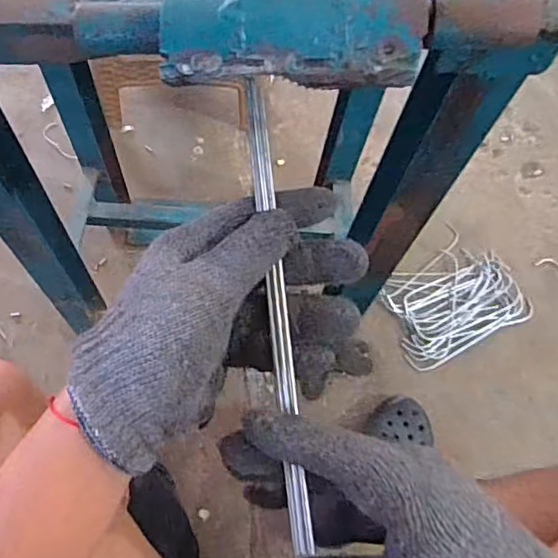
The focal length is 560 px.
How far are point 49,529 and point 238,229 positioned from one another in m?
0.17

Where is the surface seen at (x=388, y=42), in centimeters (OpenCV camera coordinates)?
(4.4, -10.3, 24.8)

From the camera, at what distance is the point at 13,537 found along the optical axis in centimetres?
25.6

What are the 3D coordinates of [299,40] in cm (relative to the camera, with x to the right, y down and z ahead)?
(0.7, -10.7, 24.8)

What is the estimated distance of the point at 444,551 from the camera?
0.912ft

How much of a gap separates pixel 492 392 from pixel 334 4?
33.88 inches

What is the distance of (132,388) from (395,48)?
0.19 metres

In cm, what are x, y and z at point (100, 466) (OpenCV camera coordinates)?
(-8.9, 9.1, 26.9)

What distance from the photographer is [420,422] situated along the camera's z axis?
913 millimetres

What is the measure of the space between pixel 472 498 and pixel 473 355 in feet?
2.42

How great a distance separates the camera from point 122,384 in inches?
9.95

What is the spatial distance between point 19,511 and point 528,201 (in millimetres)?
1054

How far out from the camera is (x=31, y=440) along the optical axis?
0.26 m

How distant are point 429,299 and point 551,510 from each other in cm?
49.7

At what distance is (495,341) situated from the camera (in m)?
1.01

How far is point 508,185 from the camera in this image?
113.5 cm

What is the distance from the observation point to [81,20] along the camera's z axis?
25.3 centimetres

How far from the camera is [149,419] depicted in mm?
261
